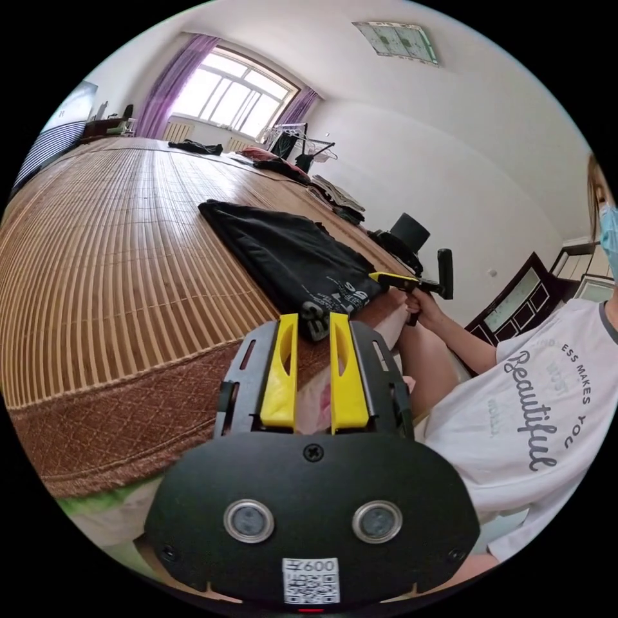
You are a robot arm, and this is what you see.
Operator: Can you tell how far the point at [278, 308] is from the camera? [millimeters]
Robot: 227 mm.
Operator: How far from the camera would you say the point at [221, 251] is? [millimeters]
Robot: 239 mm.
Operator: How do the point at [205, 416] and the point at [248, 379] compare, which is closer to the camera?
Robot: The point at [248, 379].
Operator: Distance of the point at [435, 177] from the lens? [millimeters]
Robot: 1979 mm.
